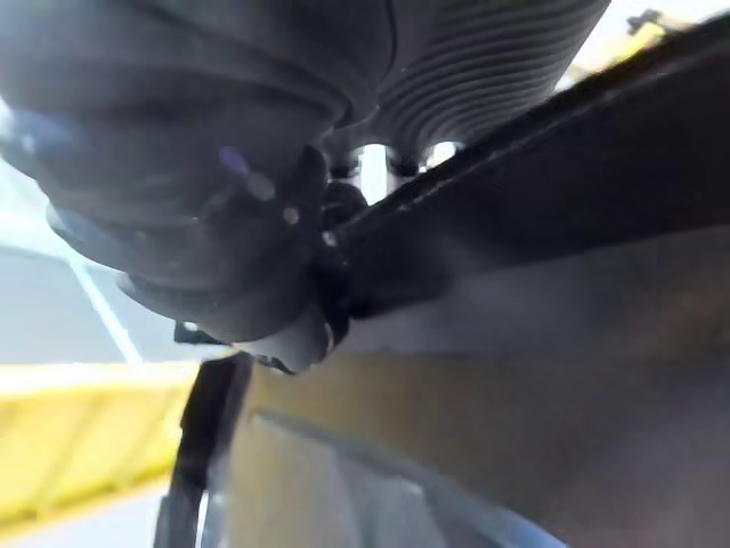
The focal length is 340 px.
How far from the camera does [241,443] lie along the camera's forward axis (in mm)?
156

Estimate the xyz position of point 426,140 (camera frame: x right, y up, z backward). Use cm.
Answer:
(2.2, 4.7, -10.9)

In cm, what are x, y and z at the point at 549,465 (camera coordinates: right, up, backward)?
(5.7, -5.2, -10.1)

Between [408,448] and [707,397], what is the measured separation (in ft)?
0.283

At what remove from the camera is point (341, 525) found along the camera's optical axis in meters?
0.119

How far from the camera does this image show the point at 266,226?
0.200 ft

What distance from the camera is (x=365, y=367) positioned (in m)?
0.143

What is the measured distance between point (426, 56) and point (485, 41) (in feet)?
0.034

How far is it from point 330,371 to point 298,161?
9.4 centimetres

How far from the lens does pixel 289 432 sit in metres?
0.135

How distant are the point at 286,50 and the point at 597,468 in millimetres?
122

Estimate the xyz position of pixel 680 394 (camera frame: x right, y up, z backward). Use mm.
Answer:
(84, -27, -87)

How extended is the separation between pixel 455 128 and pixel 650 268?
0.227ft

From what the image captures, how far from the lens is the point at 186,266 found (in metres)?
0.063

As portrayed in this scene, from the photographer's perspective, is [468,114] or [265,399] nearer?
[468,114]

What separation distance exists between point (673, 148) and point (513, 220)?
0.134 ft

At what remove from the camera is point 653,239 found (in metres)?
0.091

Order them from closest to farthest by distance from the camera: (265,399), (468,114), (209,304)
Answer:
(209,304) → (468,114) → (265,399)

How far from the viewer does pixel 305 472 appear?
0.128 metres

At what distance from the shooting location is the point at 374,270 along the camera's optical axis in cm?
10.0

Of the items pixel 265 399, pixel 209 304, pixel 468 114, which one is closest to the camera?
pixel 209 304

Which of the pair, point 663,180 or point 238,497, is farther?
point 238,497
